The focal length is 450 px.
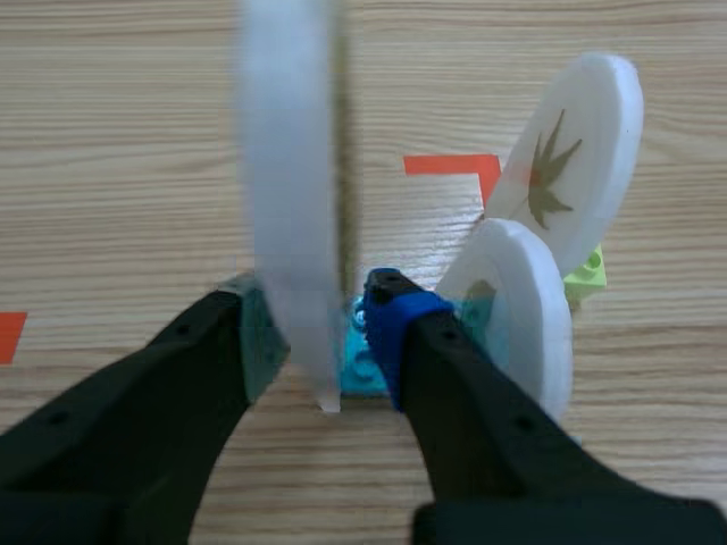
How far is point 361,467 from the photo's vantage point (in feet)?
0.500

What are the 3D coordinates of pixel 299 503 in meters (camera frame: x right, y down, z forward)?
(-0.024, 0.078, 0.148)

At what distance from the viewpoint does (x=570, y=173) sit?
11.8 centimetres

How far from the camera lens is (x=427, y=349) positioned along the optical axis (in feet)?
0.275

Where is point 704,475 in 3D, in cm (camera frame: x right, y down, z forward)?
(11.9, 7.3, 15.6)

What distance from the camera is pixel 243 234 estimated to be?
0.183 meters

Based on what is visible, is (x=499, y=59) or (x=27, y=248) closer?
(x=27, y=248)

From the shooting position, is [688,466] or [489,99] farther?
[489,99]

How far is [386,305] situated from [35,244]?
0.528 feet

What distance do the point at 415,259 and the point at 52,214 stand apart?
0.499 ft

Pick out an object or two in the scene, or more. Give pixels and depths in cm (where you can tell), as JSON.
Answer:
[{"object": "white leaf disc", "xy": [290, 170]}, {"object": "lime-green block", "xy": [590, 274], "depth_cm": 16.0}, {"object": "table", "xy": [115, 114], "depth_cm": 20.3}]

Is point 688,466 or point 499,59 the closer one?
point 688,466

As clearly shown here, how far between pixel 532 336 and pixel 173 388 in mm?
76

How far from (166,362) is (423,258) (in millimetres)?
124

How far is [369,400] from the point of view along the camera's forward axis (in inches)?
6.32

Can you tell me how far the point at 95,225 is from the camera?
18.2 cm

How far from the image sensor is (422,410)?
0.091 m

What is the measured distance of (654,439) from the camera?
15.9 cm
